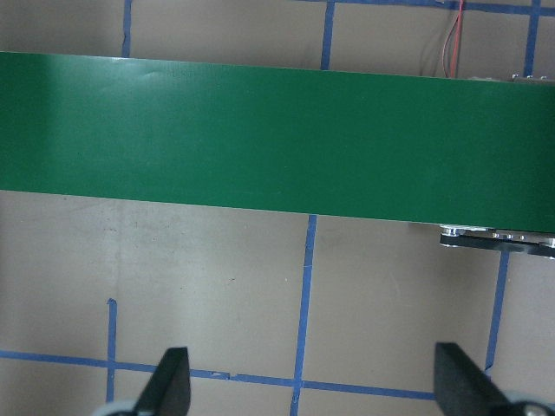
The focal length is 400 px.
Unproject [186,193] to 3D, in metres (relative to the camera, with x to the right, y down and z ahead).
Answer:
(-0.102, -0.012, 0.427)

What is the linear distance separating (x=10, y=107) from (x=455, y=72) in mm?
501

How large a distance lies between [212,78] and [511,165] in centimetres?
31.8

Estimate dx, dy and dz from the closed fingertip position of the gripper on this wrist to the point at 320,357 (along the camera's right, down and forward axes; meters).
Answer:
(0.037, 0.135, 0.353)

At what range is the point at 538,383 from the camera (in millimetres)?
502

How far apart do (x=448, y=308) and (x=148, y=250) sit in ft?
1.26

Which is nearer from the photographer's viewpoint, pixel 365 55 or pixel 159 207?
pixel 365 55

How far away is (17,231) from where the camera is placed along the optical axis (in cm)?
51.5

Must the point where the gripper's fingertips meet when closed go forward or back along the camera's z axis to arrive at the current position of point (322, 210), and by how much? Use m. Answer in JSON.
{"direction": "forward", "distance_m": 0.261}

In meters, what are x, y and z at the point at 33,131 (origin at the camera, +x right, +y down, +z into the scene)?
(-0.270, -0.080, 0.432)

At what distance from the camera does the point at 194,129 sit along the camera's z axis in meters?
0.42

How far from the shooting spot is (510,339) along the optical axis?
499mm

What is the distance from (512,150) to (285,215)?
0.839 feet

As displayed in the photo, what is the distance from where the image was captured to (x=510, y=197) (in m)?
0.41

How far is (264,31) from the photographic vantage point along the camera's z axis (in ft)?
1.56

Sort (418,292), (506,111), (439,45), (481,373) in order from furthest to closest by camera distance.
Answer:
1. (418,292)
2. (439,45)
3. (506,111)
4. (481,373)

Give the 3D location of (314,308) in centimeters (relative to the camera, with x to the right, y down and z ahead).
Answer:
(4.0, 13.0, 50.7)

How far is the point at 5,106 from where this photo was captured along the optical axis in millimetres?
432

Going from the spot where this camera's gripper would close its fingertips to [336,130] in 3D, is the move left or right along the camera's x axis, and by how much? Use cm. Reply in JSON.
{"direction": "right", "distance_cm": 4.4}

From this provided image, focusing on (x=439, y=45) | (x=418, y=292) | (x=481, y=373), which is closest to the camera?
(x=481, y=373)

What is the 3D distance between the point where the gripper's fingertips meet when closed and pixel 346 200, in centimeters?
27.3

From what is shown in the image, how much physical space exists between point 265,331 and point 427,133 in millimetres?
308

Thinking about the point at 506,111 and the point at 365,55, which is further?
the point at 365,55

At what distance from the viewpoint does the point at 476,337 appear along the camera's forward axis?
0.50m

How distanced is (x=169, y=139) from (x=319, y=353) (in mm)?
320

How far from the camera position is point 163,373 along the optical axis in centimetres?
12.5

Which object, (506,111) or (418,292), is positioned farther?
(418,292)
